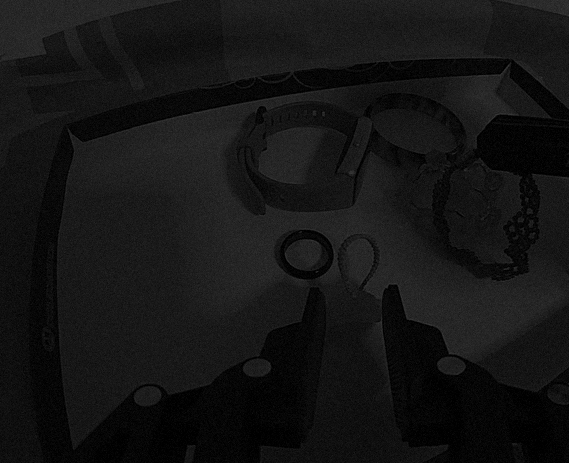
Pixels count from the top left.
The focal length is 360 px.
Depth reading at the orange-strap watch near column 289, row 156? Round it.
approximately 0.19 m
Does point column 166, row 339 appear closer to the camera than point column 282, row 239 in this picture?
yes
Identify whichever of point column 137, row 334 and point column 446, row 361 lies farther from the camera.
point column 137, row 334
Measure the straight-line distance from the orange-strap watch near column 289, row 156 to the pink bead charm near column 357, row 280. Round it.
approximately 0.08 m
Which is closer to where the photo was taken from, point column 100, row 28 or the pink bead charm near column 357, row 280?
the pink bead charm near column 357, row 280
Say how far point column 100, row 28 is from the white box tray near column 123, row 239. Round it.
approximately 0.18 m
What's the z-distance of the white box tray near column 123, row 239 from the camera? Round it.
approximately 0.16 m
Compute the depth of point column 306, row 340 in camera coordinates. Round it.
approximately 0.09 m
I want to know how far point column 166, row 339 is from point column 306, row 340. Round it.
approximately 0.07 m
